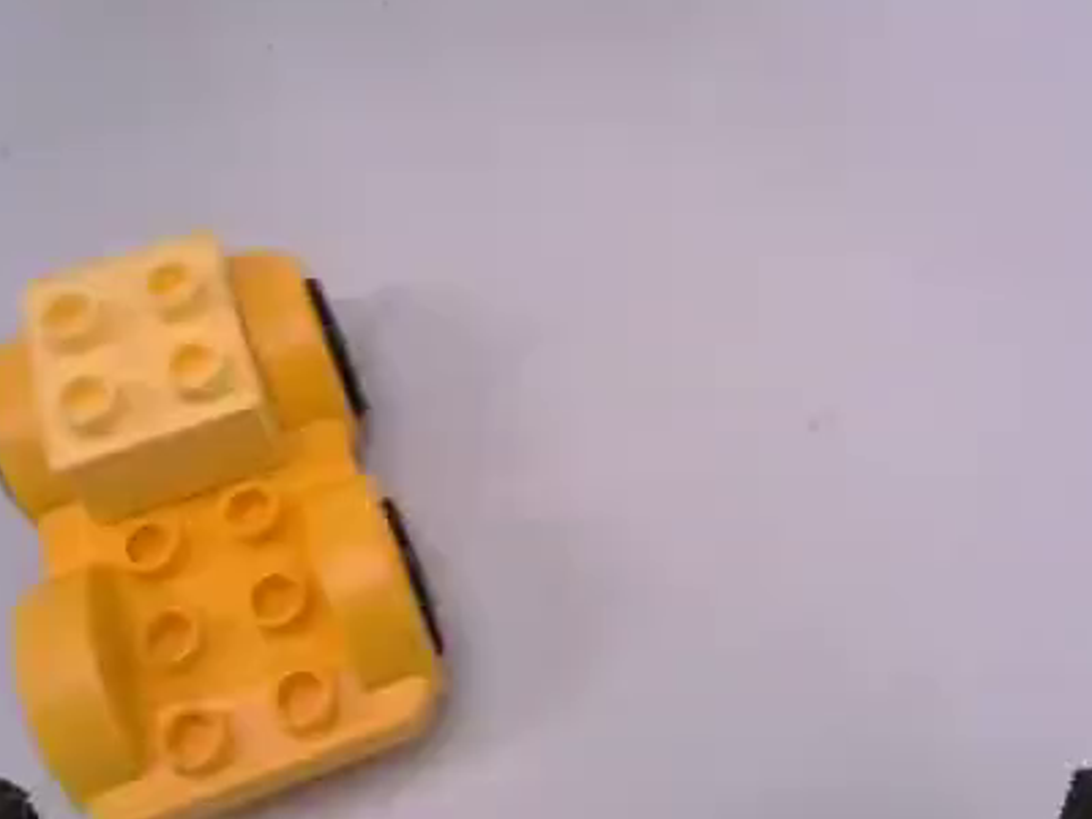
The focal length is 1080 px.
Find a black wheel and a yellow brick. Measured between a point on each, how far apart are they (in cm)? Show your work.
Black wheel: pixel (318, 296), depth ≈ 18.8 cm
Yellow brick: pixel (148, 397), depth ≈ 16.0 cm
Difference in the image plane ≈ 2.7 cm
Depth difference = 18.8 - 16.0 = 2.8 cm
Total distance = √(difference in the image plane² + depth difference²) = √(2.7² + 2.8²) = 3.9 cm
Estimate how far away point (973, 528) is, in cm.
18.8
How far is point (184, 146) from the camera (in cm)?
24.1
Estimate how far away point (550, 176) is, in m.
0.233
